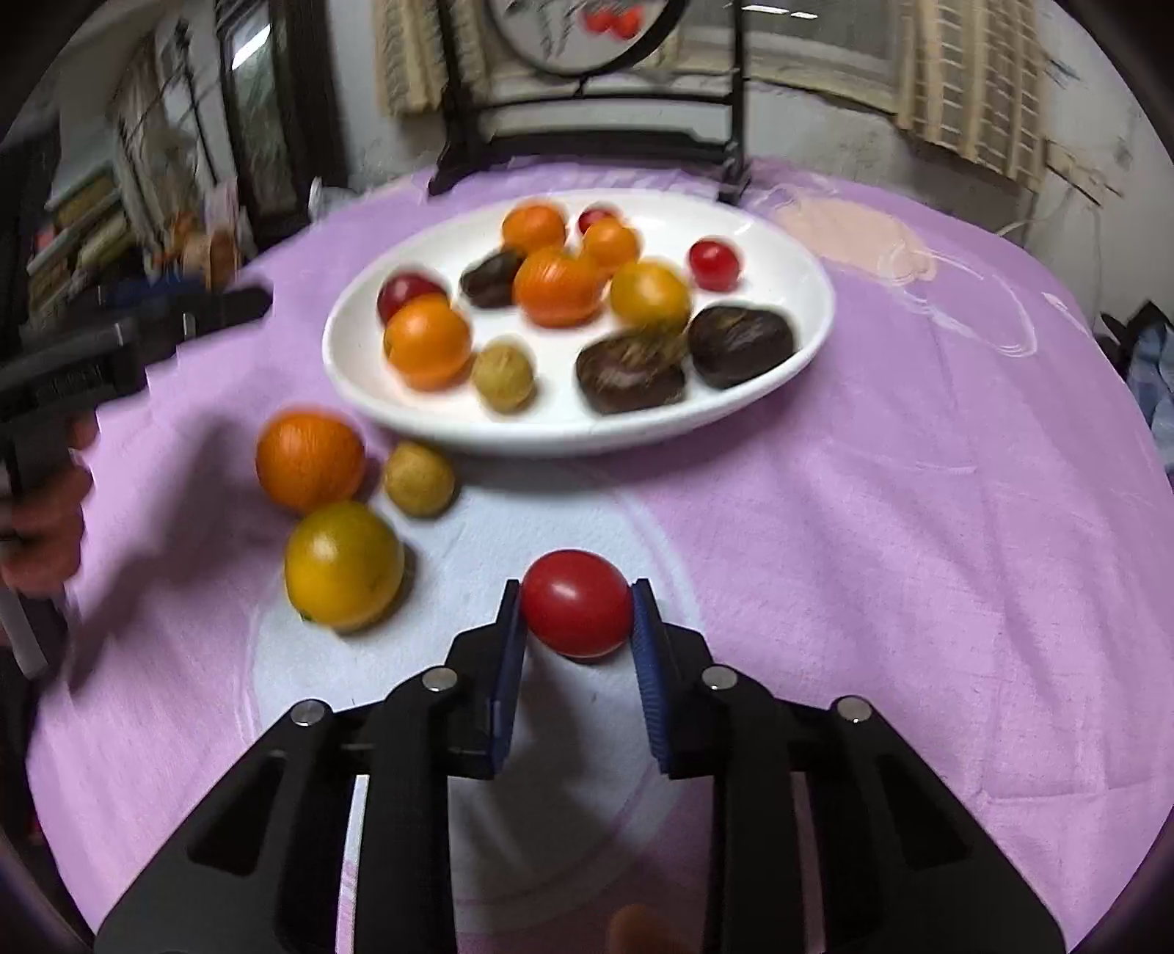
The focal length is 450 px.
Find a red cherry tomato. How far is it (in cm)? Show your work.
Pixel: (577, 601)
Edge pixels: (521, 604), (632, 604)
Size in pixels = 632 - 521 = 111 px
True size ≈ 2.8 cm
Depth = focal length * true size / size in pixels = 450 * 2.8 / 111 = 11.4 cm
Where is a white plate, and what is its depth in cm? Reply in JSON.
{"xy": [784, 276], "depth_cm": 20.7}
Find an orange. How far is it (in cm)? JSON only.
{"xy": [312, 461], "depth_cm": 13.6}
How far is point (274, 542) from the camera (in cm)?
15.2
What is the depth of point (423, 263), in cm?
25.8
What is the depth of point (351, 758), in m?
0.063
